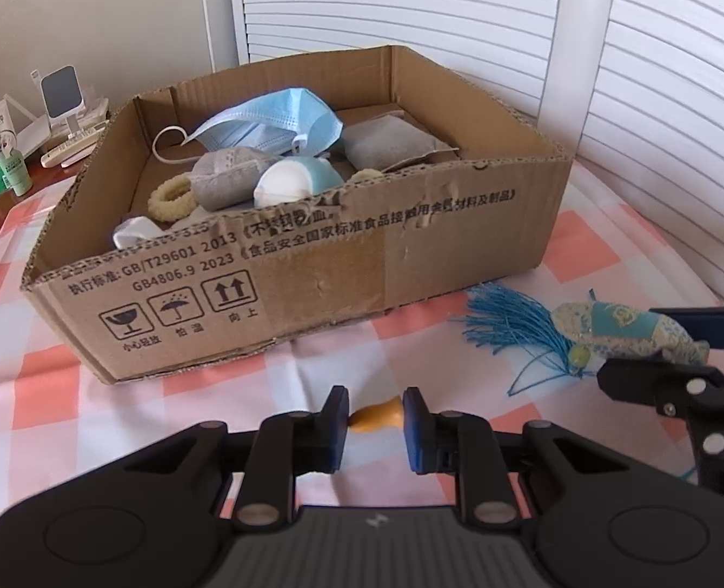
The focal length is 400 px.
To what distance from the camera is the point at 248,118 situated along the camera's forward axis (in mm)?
264

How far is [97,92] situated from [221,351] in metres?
0.836

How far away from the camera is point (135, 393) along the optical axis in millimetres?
176

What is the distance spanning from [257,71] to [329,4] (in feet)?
1.175

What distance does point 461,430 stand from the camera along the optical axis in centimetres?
9.3

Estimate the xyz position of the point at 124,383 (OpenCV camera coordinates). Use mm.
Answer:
(-124, 46, 180)

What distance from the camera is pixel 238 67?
303 mm

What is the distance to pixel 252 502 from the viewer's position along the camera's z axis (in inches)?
2.47

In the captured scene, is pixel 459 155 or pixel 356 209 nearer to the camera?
pixel 356 209

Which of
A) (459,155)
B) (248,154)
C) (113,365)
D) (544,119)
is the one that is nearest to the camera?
(113,365)

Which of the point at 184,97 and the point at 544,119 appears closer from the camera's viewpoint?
the point at 184,97

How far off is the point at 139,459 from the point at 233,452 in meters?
0.024

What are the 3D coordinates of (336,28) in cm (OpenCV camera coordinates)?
(-4.5, -43.7, 55.8)

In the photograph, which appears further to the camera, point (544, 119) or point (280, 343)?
point (544, 119)

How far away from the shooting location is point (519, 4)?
1.085 feet

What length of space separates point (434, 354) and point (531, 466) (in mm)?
108

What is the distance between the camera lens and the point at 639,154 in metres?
0.300

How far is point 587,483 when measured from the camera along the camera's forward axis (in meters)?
0.061

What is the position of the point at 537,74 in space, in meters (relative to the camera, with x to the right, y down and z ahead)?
(0.194, -0.247, 0.372)

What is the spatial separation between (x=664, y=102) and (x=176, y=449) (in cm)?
40.9

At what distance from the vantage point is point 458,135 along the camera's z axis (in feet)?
0.883

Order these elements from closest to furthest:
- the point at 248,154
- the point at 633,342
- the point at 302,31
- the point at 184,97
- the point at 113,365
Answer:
the point at 633,342
the point at 113,365
the point at 248,154
the point at 184,97
the point at 302,31

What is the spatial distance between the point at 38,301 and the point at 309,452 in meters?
0.127
